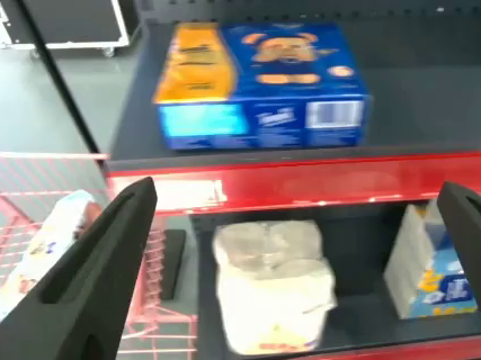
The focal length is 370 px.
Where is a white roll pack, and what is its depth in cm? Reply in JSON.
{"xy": [273, 281], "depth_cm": 49.7}
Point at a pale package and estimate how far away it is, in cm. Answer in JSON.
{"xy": [42, 249], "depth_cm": 52.9}
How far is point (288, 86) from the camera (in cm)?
27.3
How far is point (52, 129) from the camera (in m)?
1.896
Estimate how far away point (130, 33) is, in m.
2.262
